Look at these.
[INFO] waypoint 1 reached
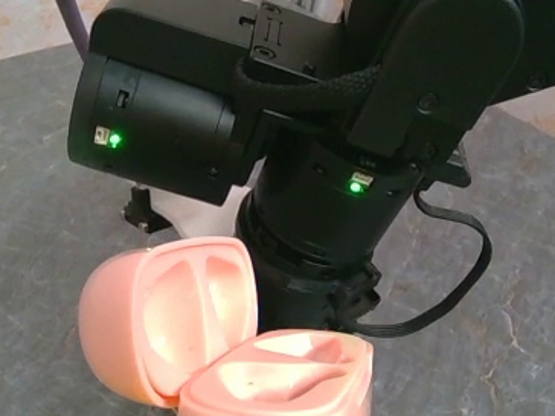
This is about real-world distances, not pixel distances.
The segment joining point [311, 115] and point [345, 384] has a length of 13.6 cm.
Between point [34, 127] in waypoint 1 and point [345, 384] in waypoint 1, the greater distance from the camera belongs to point [34, 127] in waypoint 1.
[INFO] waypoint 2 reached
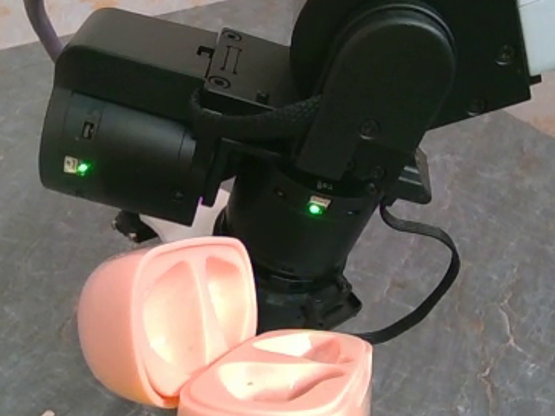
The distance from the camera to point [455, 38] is 17.1 cm.
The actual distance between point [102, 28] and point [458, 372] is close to 32.6 cm.
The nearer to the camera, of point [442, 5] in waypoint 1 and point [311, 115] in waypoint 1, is point [442, 5] in waypoint 1.
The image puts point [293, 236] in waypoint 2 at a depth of 22.7 cm.
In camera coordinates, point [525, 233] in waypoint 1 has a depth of 55.0 cm.
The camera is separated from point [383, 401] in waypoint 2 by 38.1 cm.
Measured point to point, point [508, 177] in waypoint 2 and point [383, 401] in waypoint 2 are 33.1 cm apart.
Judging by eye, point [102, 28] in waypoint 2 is 20.7 cm from the camera.
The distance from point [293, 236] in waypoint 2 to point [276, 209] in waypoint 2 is 1.3 cm.
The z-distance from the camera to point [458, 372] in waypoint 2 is 41.0 cm.
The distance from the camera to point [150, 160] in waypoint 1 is 20.5 cm.
